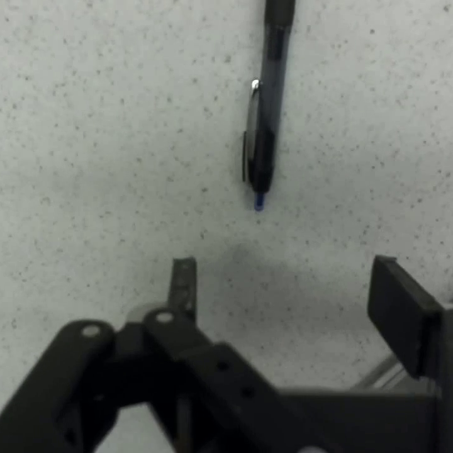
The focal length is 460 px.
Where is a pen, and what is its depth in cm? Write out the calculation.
Pixel: (272, 101)
Edges: (249, 101), (281, 106)
Size in the image = √((281 − 249)² + (106 − 101)²) = 32 px
Actual size ≈ 1.4 cm
Depth = focal length × actual size / size in the image = 460 × 1.4 / 32 = 20.1 cm
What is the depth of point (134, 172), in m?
0.220
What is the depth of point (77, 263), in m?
0.243
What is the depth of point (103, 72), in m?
0.202
